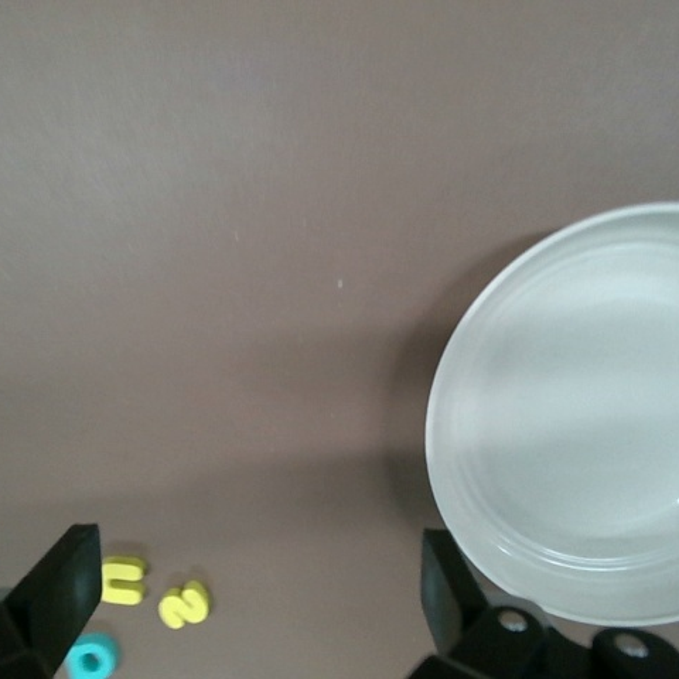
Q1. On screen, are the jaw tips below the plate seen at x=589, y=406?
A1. yes

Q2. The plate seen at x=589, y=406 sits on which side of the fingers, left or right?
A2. right

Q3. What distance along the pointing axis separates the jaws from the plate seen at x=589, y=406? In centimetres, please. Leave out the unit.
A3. 10.3

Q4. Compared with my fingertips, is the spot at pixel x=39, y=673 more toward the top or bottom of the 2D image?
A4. bottom

